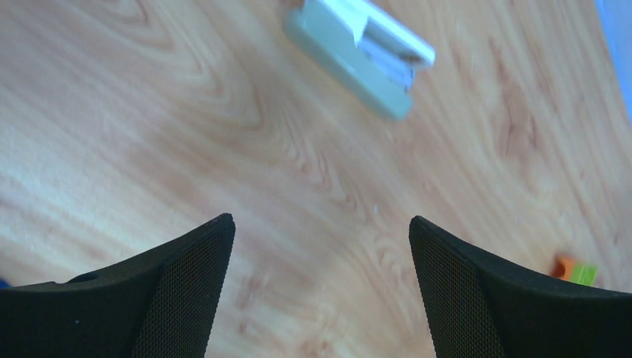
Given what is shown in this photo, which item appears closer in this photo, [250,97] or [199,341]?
[199,341]

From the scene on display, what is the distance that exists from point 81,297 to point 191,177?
0.513ft

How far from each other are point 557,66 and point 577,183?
0.147 m

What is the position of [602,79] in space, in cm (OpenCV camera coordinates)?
(31.2, -11.4, 35.3)

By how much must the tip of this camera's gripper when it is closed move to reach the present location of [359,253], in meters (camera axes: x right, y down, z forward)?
(0.033, 0.041, 0.122)

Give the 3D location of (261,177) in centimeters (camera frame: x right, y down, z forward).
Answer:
(-4.2, -0.3, 22.4)

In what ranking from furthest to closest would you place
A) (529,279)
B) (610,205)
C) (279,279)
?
(610,205)
(279,279)
(529,279)

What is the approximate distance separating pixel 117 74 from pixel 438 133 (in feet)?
0.781

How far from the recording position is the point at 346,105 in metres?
0.238

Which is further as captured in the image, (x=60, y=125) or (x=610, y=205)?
(x=610, y=205)

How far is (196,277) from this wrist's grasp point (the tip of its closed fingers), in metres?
0.060

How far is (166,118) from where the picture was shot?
0.193 m

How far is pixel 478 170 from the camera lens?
1.006 ft

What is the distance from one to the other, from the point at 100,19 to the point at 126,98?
0.042 m

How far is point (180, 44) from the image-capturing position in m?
0.188

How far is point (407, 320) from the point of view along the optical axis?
312 millimetres

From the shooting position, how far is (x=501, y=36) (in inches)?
11.15

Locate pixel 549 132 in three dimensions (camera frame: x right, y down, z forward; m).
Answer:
(0.241, -0.053, 0.337)

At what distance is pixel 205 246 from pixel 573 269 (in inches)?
16.83

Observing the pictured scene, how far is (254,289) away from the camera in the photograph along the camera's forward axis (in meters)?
0.240

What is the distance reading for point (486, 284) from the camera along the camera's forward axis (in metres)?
0.080

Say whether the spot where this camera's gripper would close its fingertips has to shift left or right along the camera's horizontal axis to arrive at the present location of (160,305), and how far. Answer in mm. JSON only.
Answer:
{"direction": "left", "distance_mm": 42}

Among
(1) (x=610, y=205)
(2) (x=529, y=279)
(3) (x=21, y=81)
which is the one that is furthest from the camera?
(1) (x=610, y=205)

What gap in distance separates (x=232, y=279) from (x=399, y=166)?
0.518ft

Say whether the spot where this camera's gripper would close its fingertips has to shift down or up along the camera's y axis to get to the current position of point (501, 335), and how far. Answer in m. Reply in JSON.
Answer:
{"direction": "down", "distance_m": 0.017}

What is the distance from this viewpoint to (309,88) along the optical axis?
22.4cm

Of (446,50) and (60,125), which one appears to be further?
(446,50)
